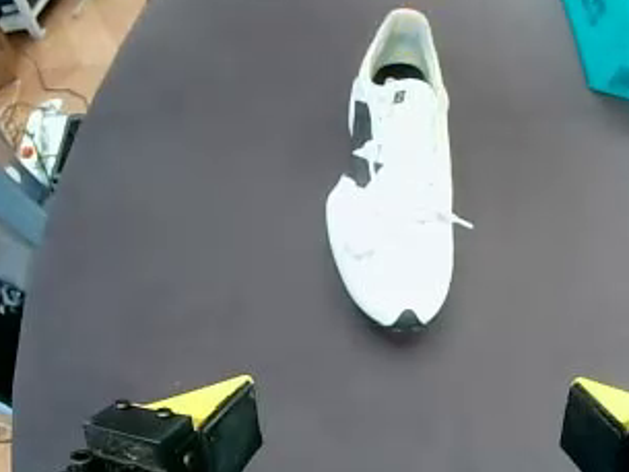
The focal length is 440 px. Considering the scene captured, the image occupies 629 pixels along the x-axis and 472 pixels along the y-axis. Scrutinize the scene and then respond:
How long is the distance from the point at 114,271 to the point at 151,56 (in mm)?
282

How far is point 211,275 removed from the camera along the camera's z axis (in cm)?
39.7

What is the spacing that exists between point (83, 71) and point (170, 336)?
5.273ft

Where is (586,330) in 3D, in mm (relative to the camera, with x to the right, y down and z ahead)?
(264, 97, 360)

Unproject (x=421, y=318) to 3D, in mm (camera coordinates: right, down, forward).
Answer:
(82, 64, 325)

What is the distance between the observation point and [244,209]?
0.421m

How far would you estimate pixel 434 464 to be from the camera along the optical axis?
326mm

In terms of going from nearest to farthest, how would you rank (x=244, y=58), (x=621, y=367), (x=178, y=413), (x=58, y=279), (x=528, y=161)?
(x=178, y=413) → (x=621, y=367) → (x=58, y=279) → (x=528, y=161) → (x=244, y=58)

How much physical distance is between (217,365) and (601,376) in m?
0.364

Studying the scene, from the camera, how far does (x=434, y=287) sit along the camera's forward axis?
33.1cm

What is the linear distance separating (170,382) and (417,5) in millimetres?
551

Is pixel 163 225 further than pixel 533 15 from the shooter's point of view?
No

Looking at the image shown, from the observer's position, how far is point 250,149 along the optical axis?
446mm

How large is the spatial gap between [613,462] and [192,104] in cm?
49.6

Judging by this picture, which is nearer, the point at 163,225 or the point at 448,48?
the point at 163,225

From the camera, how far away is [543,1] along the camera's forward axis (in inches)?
21.54

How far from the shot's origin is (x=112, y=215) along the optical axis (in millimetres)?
424

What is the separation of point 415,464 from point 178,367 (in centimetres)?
22.2

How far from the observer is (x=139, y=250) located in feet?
1.342

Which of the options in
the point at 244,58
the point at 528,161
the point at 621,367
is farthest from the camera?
the point at 244,58

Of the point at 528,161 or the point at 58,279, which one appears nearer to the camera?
the point at 58,279

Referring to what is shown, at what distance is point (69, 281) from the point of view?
1.308 feet

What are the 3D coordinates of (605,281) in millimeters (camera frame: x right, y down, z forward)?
(300, 50, 377)
